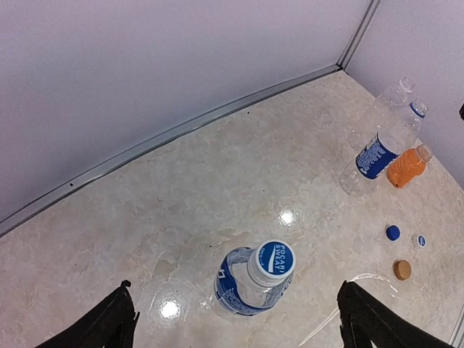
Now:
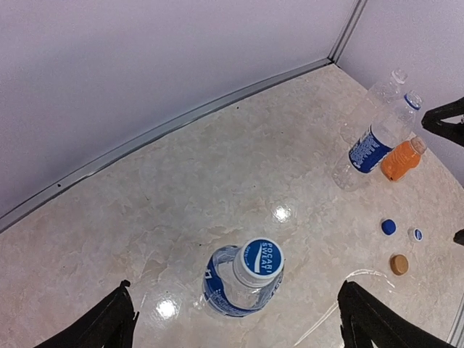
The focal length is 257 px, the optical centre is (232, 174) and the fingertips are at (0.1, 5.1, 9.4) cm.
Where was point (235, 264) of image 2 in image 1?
[249, 264]
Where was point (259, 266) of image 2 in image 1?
[272, 266]
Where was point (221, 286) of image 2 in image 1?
[234, 285]
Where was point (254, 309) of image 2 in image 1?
[265, 307]
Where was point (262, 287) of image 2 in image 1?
[274, 286]
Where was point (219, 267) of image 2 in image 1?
[233, 267]
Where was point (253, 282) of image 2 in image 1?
[266, 281]
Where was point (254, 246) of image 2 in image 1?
[268, 248]
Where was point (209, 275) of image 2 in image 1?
[223, 274]
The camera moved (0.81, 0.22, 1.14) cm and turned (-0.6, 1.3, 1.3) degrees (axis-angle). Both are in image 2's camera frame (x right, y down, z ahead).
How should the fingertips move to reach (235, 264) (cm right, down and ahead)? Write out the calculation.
Match in image 1: (249, 264)
Lens distortion: too large to triangulate
Depth by eye: about 16.1 cm
Right of the camera: about 0.2 cm
Down from the camera: about 5.9 cm
Offset = (right, down, depth) - fingertips = (0.2, 5.9, 16.1) - (0.1, 5.1, 9.4) = (0.1, 0.8, 6.7) cm
If I closed now, would that point be between the fingertips? no
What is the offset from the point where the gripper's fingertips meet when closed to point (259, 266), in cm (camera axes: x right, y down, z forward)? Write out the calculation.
Match in image 1: (272, 266)
Lens distortion: small
Corrected for the turn = (272, 266) rotated by (0.6, -1.3, -1.3) degrees = (268, 262)
Shift in x = 268 - 259 = 9 px, too small to triangulate
Depth by eye: about 15.1 cm
Right of the camera: about 1.6 cm
Down from the camera: about 5.7 cm
Offset = (right, down, depth) - fingertips = (1.6, 5.7, 15.1) - (0.1, 5.1, 9.4) = (1.5, 0.6, 5.7) cm
If I closed now, would that point be between the fingertips? no
